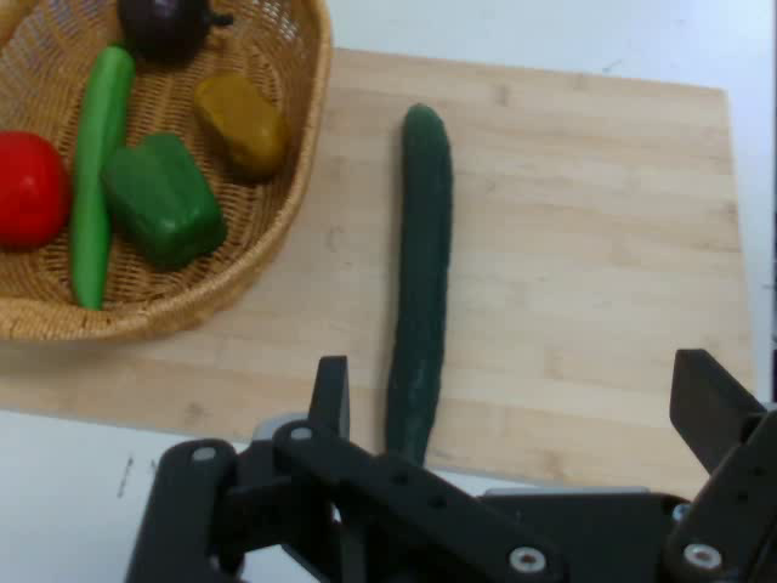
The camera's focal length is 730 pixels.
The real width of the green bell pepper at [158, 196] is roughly 6.8 cm.
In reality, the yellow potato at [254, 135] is 4.6 cm wide.
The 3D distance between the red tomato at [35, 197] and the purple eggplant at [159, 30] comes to 17.8 cm.
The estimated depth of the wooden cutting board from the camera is 55.9 cm.
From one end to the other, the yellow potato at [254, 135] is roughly 8.6 cm.
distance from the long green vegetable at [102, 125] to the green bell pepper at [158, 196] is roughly 10.8 cm
